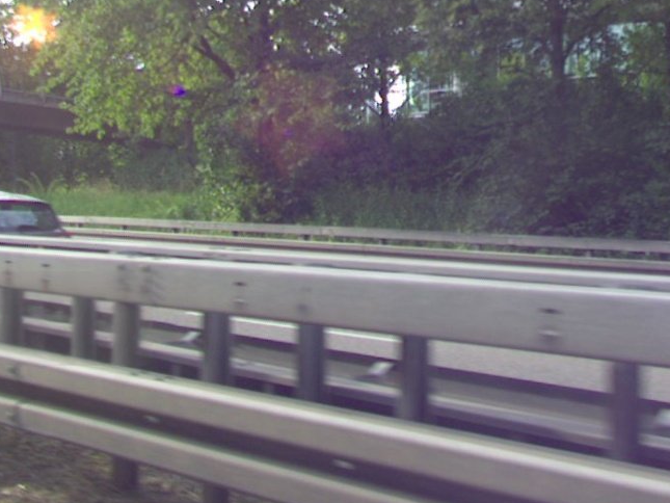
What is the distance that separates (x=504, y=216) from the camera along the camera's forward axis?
19.5 meters

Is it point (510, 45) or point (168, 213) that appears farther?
point (168, 213)

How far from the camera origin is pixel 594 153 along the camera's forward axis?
18448mm

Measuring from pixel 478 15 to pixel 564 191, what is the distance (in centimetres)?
376

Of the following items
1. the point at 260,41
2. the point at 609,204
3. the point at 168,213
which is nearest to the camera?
the point at 609,204

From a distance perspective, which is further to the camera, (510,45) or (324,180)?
(324,180)

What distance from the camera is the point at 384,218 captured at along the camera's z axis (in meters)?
23.4

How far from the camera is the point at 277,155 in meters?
25.9

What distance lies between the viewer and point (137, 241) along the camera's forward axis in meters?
5.11

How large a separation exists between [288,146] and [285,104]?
14.9ft

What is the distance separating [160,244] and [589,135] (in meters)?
15.9

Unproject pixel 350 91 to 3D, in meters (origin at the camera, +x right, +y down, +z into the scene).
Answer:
(0.32, -3.09, 20.44)

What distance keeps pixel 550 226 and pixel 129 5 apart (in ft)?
35.4

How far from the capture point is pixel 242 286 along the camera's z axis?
18541mm

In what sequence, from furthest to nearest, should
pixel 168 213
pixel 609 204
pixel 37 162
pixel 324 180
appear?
pixel 37 162
pixel 168 213
pixel 324 180
pixel 609 204

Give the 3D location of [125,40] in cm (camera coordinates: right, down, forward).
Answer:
(-546, -540, 2715)

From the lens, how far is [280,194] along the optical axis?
25.1 metres

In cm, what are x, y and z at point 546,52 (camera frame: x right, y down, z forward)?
(480, -436, 2285)

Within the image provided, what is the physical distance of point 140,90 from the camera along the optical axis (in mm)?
28304

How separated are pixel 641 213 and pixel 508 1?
447 centimetres

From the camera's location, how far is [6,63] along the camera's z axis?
51.6 m

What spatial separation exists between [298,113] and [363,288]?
21.3 feet
